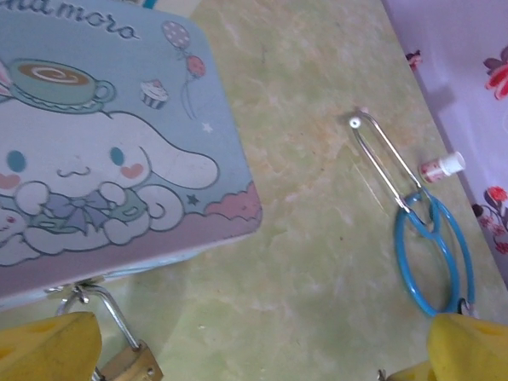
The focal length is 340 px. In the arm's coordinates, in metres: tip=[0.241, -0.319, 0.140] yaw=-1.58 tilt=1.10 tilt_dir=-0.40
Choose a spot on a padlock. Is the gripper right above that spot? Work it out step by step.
Padlock: at (127, 379)
Where the gripper would land: (129, 337)
Error right in the image ≈ -0.003 m
Error up in the image ≈ -0.021 m
Image right, in the arm's axes = (cos(yaw), sin(yaw)) = (cos(-1.58), sin(-1.58)) = (-0.009, -1.000)
Image up, in the arm's axes = (-sin(yaw), cos(yaw)) = (1.000, -0.009)
Move = error right × image right + error up × image up = -0.003 × (-0.009, -1.000) + (-0.021) × (1.000, -0.009) = (-0.021, 0.003) m
Target = tip + move = (0.241, -0.319) + (-0.021, 0.003) = (0.220, -0.316) m
Length of the move = √((-0.021)² + 0.003²) = 0.021 m
Lined up (within 0.02 m)? 0.021 ≥ 0.02, so no
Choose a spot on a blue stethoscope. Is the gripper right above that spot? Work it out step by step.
Blue stethoscope: at (430, 230)
Where the gripper would land: (129, 337)
Error right in the image ≈ 0.340 m
Error up in the image ≈ 0.144 m
Image right, in the arm's axes = (cos(yaw), sin(yaw)) = (cos(-1.58), sin(-1.58)) = (-0.009, -1.000)
Image up, in the arm's axes = (-sin(yaw), cos(yaw)) = (1.000, -0.009)
Move = error right × image right + error up × image up = 0.340 × (-0.009, -1.000) + 0.144 × (1.000, -0.009) = (0.141, -0.341) m
Target = tip + move = (0.241, -0.319) + (0.141, -0.341) = (0.382, -0.660) m
Length of the move = √(0.141² + (-0.341)²) = 0.369 m
Lined up (within 0.02 m)? 0.369 ≥ 0.02, so no
